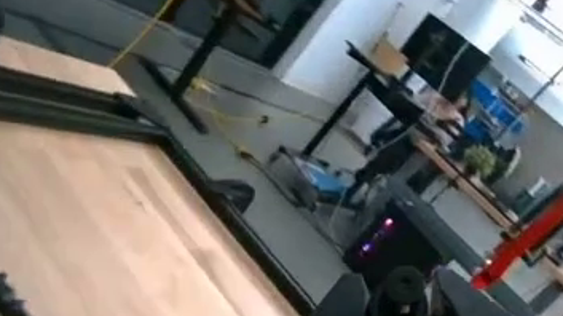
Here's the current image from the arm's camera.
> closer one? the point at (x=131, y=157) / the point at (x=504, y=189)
The point at (x=131, y=157).
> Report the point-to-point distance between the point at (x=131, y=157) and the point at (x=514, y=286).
294 centimeters.
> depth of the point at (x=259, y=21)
311 centimeters.
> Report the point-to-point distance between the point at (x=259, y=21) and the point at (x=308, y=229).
126 centimeters.
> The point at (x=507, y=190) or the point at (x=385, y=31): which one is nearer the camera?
The point at (x=507, y=190).
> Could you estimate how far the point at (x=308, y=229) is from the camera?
319 centimeters.
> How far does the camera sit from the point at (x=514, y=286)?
298 centimeters.
